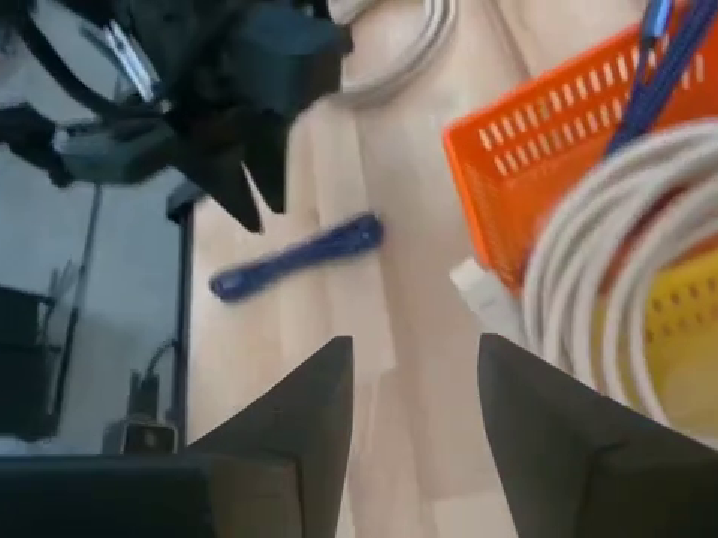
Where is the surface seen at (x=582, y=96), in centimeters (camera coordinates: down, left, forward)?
(-9.3, -12.0, 25.6)

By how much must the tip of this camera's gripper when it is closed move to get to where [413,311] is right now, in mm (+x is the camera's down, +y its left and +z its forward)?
(8, -21, 201)

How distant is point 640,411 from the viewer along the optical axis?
16.9 centimetres

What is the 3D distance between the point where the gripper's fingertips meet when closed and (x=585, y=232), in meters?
0.098

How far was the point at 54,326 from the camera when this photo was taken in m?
2.353

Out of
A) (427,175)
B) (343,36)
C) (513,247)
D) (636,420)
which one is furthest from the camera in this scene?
(427,175)

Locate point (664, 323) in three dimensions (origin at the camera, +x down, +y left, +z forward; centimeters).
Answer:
(2.4, -13.3, 20.4)

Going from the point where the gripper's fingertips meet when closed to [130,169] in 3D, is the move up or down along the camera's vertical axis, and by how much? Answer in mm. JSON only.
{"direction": "up", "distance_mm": 64}

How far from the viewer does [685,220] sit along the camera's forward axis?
0.152 meters

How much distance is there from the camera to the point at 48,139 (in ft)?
2.114

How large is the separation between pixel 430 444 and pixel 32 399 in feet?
7.753

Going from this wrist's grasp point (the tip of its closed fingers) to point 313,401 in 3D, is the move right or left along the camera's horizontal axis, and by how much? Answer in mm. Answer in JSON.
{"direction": "left", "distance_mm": 21}

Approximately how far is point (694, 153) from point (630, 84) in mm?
128

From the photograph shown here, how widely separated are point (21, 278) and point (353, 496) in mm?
3126

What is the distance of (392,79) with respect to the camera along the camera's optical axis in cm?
38.9

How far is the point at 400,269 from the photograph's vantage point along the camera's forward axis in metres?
0.327

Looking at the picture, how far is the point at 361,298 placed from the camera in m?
0.337

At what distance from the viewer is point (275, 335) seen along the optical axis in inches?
14.50

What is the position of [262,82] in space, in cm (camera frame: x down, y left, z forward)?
(-9.5, 4.9, 24.9)

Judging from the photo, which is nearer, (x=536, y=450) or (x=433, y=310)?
(x=536, y=450)

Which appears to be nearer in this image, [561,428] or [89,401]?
[561,428]

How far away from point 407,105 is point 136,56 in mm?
323

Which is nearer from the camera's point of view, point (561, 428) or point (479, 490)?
point (561, 428)

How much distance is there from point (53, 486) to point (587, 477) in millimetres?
59

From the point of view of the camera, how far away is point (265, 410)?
0.069 metres

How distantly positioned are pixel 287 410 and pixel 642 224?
0.149 meters

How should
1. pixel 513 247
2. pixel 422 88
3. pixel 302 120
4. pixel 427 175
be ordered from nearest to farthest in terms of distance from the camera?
pixel 513 247 < pixel 427 175 < pixel 422 88 < pixel 302 120
